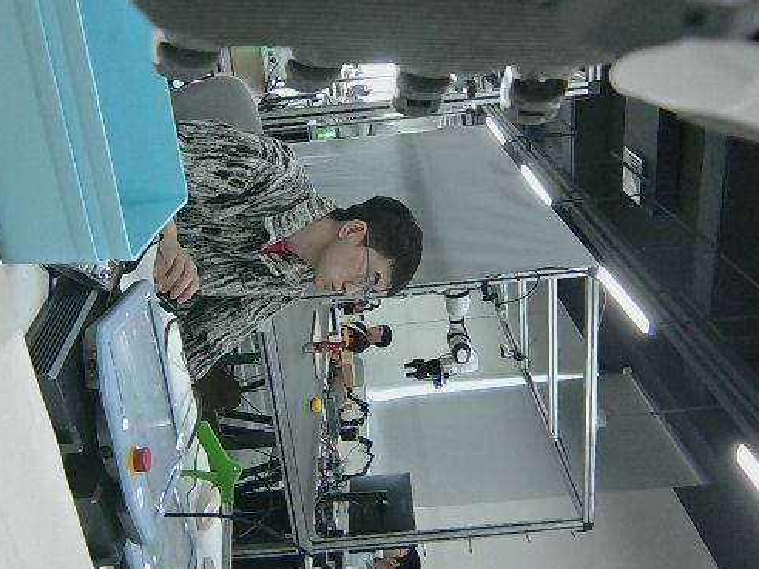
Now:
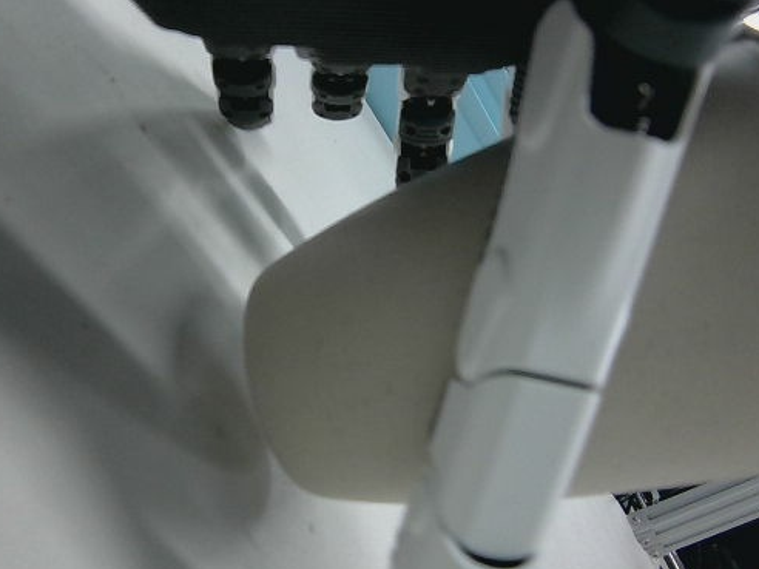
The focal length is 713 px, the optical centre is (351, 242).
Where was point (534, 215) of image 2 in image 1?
out of view
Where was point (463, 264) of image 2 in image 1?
out of view
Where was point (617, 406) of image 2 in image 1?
out of view
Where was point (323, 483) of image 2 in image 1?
out of view
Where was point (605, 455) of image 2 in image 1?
out of view
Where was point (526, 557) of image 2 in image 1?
out of view
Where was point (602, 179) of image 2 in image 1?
out of view
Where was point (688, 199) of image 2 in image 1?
out of view
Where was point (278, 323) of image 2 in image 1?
out of view
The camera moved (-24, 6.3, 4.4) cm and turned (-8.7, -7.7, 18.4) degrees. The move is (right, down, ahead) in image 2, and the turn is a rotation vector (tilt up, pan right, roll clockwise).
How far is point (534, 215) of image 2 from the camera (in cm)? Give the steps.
Match in image 1: out of view, so can't triangulate
Estimated depth ≈ 8.8 cm
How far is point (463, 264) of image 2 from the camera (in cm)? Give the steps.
Match in image 1: out of view, so can't triangulate
Estimated depth ≈ 11.3 cm
